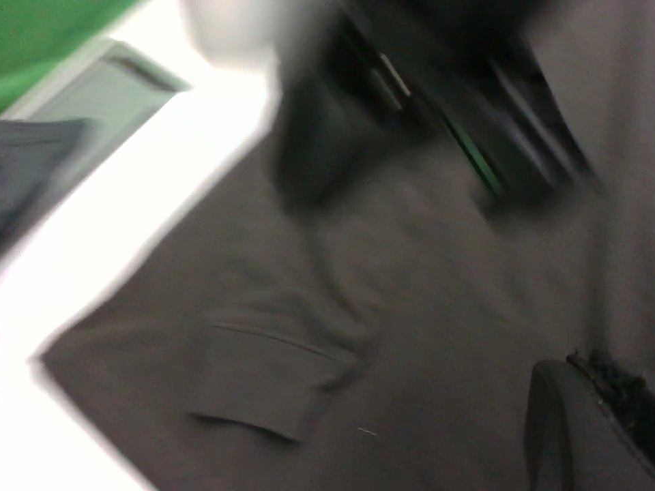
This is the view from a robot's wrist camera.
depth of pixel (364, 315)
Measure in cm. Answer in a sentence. The distance between the lens and pixel (364, 315) is 40.6 centimeters.
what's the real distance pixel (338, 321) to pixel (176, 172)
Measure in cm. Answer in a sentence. The distance of pixel (338, 321) from pixel (176, 172) is about 18.0 centimeters.
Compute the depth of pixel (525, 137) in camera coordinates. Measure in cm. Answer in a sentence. Pixel (525, 137) appears at a camera distance of 13.8 centimeters.
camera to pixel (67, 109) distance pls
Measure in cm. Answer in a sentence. Seen from the camera, pixel (67, 109) lies at a depth of 52.8 centimeters.
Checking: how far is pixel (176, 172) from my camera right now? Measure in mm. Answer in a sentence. In this image, the depth of pixel (176, 172) is roughly 482 millimeters.
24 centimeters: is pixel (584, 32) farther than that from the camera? Yes.
